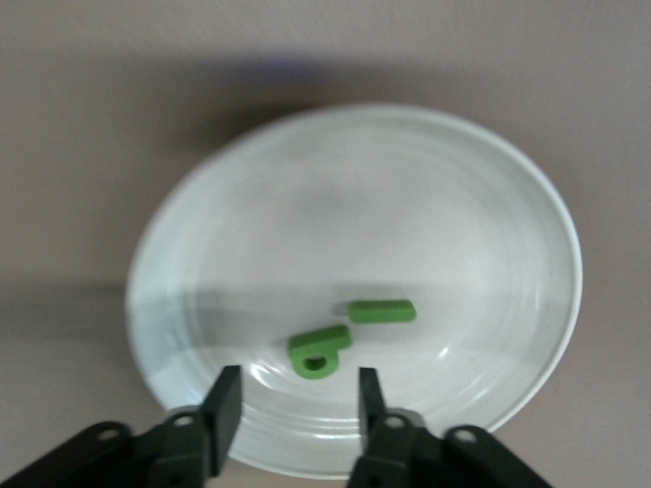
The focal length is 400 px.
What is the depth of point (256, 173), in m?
0.156
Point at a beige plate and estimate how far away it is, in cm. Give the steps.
Position in the image: (356, 203)
Edges: (135, 358), (570, 215)
Apparent size = √((570 − 135)² + (358 − 215)²) = 458 px
Physical size ≈ 19.1 cm
Depth = focal length × physical size ÷ apparent size = 400 × 19.1 ÷ 458 = 16.7 cm
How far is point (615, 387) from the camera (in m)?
0.237
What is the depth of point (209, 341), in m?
0.194
